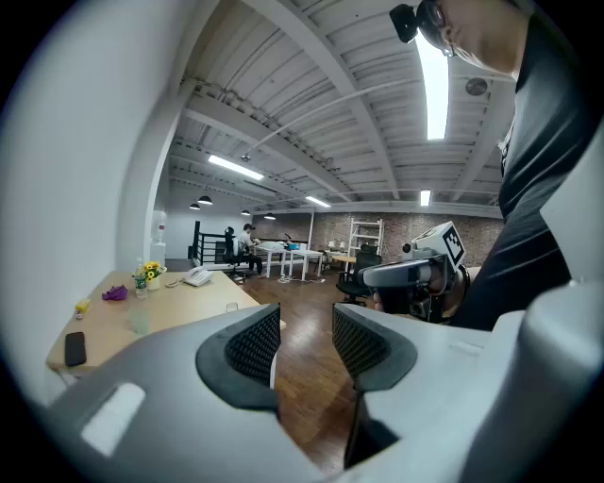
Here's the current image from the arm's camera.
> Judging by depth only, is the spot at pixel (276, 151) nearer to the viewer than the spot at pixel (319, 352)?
no
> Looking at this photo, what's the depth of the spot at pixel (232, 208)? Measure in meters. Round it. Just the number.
5.7
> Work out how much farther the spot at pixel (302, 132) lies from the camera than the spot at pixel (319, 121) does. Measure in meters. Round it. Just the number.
0.3
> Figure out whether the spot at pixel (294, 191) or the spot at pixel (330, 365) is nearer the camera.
spot at pixel (330, 365)
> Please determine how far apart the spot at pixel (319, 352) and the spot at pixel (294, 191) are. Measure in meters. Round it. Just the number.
5.0
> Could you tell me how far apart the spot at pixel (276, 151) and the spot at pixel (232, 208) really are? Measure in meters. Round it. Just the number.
4.3
